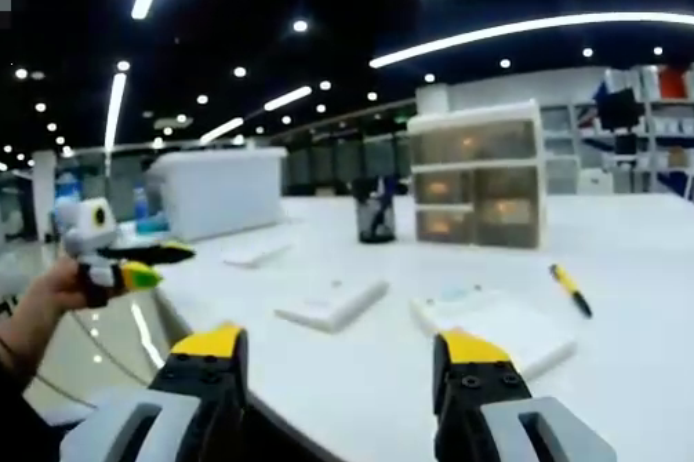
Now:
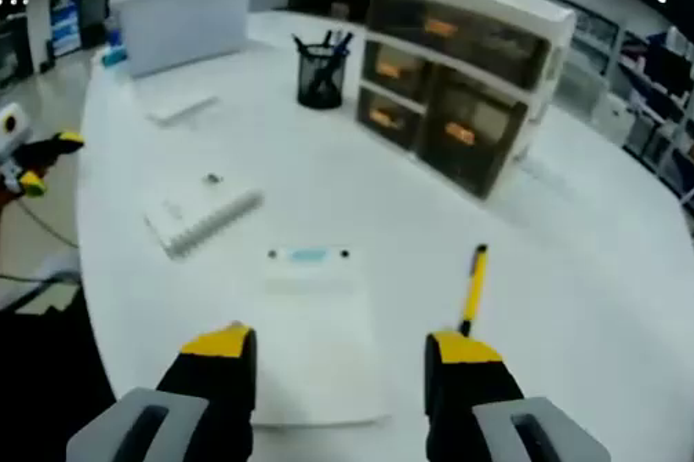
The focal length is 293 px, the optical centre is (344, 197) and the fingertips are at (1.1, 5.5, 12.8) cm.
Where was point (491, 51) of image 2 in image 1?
[501, 144]
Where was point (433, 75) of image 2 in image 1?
[471, 177]
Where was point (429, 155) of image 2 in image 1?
[484, 239]
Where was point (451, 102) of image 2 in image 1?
[488, 191]
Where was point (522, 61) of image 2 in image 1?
[521, 140]
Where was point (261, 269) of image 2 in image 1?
[425, 313]
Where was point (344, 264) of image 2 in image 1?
[481, 293]
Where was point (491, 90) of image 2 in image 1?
[510, 168]
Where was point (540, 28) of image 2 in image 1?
[523, 114]
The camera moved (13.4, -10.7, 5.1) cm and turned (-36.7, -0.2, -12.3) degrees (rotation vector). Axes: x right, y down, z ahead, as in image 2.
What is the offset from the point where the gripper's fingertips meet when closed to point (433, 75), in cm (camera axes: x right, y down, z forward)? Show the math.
Match in image 1: (471, 177)
Lens distortion: significant, but it mostly cancels in the depth
Without the rotation = (471, 177) rotated by (36.7, 0.2, 12.3) degrees = (532, -11)
Shift in x = 532 - 433 = 99 px
Pixels from centre = 532 - 344 = 188 px
Depth = (focal length * move right - pixels from centre * move ahead) / shift = (293 * 13.4 - 188 * 5.1) / 99 = (3926.2 - 958.8) / 99 = 2967.4 / 99 = 30.0 cm
Right of the camera: about 10.1 cm
Down from the camera: about -13.9 cm
From the fingertips = (right, down, depth) - fingertips = (10.1, -13.9, 30.0) - (1.1, 5.5, 12.8) = (9.0, -19.4, 17.2) cm
Between the fingers? no
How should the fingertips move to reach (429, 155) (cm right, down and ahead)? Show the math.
Match in image 1: (484, 239)
Lens distortion: too large to triangulate
Depth: about 34.5 cm
Right of the camera: about 10.4 cm
Down from the camera: about -5.2 cm
From the fingertips = (right, down, depth) - fingertips = (10.4, -5.2, 34.5) - (1.1, 5.5, 12.8) = (9.3, -10.7, 21.7) cm
Between the fingers? no
